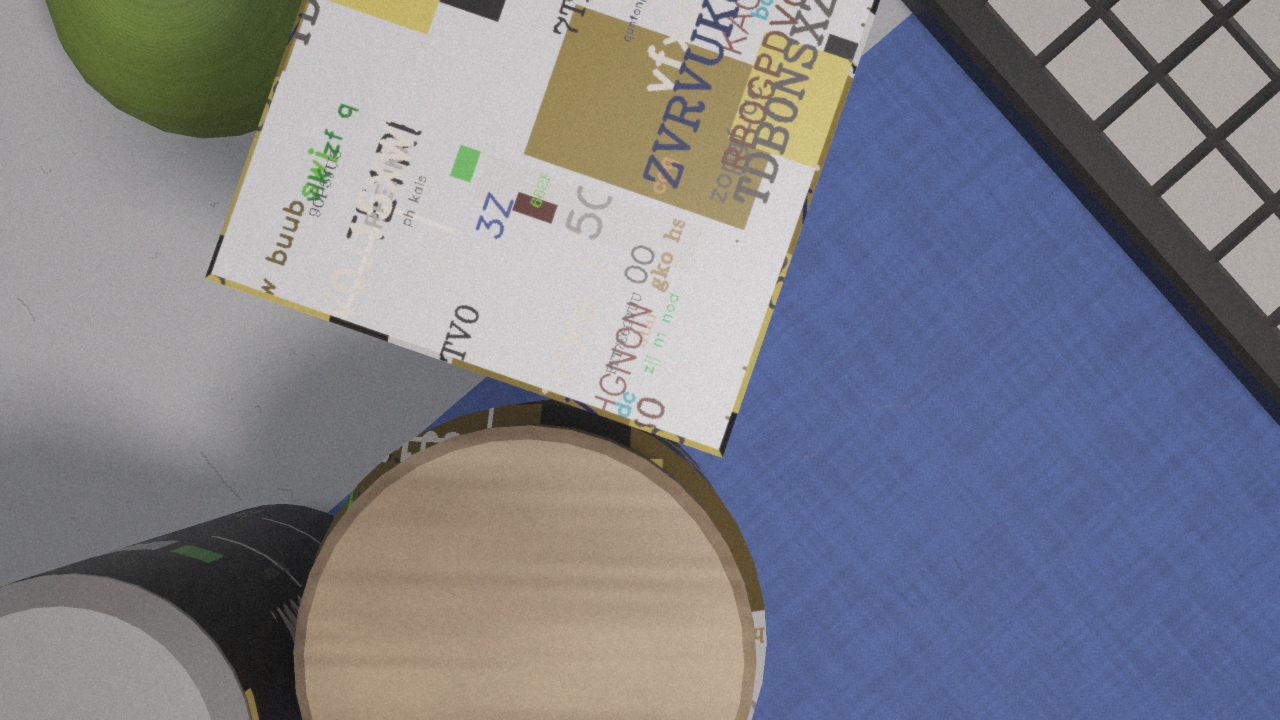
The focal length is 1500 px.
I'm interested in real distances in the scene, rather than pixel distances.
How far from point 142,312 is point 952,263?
0.19m

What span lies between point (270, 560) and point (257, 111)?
9.7 centimetres

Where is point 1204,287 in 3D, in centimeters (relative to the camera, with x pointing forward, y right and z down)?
(33.0, 12.4, -1.6)

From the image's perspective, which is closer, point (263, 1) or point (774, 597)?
point (263, 1)

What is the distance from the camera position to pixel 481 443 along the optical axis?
223 millimetres

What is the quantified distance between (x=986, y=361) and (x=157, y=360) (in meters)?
0.19

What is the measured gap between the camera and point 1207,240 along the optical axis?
0.33 m

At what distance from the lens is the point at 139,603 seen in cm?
21.2

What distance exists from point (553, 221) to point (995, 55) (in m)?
0.18

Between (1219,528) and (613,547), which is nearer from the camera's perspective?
(613,547)

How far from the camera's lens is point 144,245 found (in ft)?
1.13

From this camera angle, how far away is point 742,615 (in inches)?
8.76

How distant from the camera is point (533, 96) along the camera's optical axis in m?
0.18

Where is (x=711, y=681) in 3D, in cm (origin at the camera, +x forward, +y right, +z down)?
(22.2, 1.1, 4.8)

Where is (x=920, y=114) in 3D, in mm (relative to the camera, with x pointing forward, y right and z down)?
(345, 65, -56)

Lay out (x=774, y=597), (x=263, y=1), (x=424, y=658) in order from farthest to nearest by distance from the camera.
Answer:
(x=774, y=597)
(x=263, y=1)
(x=424, y=658)

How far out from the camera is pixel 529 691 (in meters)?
0.22

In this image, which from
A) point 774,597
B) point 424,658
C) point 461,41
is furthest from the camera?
point 774,597

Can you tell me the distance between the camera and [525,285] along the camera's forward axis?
17.6 centimetres

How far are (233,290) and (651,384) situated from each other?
194 mm

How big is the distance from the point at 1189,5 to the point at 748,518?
14.9 cm

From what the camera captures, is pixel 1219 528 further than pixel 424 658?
Yes

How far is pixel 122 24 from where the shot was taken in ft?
0.95
